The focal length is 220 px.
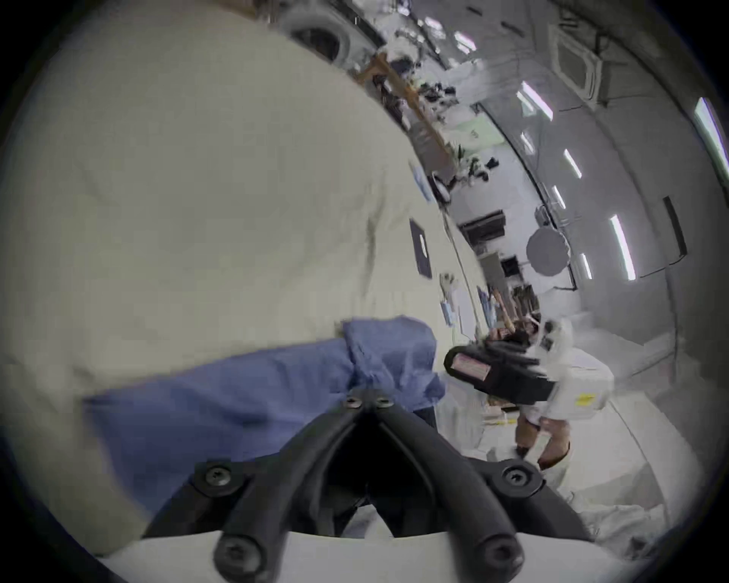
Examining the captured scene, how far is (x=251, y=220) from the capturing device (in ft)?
0.679

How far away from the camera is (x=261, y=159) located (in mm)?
230

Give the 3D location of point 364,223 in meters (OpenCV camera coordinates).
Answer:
(-0.001, -0.132, 0.402)

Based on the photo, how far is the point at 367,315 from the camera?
0.335 metres

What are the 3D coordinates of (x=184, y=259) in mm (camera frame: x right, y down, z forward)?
(-153, -28, 141)

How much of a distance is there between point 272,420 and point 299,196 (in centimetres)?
27.4

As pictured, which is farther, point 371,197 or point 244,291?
point 371,197

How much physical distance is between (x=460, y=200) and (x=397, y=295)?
469.3cm

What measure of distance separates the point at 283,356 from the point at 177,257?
0.433 feet

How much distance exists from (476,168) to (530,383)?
14.727 feet

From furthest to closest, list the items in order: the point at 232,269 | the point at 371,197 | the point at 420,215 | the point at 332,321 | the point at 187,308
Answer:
the point at 420,215
the point at 371,197
the point at 332,321
the point at 232,269
the point at 187,308

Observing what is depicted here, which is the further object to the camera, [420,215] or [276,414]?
[420,215]

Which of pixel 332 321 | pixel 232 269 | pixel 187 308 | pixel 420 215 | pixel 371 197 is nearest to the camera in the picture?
pixel 187 308

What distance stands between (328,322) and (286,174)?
0.702 feet

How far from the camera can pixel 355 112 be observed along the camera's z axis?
1.869 feet

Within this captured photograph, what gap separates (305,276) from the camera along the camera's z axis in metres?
0.255

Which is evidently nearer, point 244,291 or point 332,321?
point 244,291

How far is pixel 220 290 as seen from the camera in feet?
0.543

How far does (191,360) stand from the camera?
0.426ft

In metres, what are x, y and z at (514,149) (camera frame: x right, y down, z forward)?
(3.417, -3.255, 3.439)

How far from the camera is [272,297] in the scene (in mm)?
210

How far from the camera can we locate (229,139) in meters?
0.190

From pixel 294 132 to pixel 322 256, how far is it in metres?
0.237
